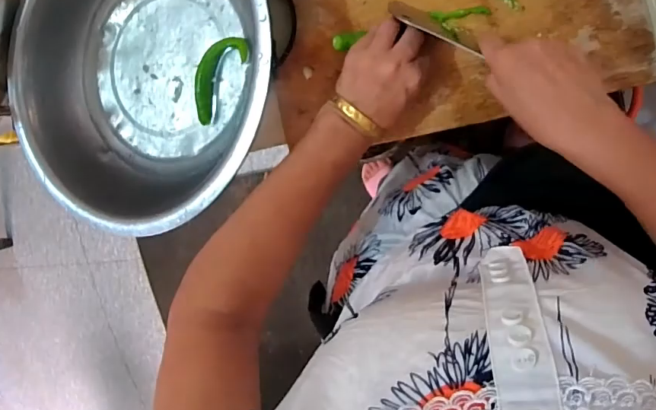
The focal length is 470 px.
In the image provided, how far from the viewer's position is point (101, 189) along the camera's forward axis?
0.497 m

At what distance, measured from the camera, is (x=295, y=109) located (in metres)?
0.462

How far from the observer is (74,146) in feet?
1.620

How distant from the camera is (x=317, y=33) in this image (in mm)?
441

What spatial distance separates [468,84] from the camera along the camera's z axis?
421 mm

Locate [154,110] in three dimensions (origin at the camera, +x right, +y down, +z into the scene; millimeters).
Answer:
(-202, -103, 507)

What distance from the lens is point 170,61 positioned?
492 mm

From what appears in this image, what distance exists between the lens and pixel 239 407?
0.283 metres

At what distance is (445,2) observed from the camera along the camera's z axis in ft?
1.331

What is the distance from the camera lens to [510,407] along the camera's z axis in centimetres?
19.7
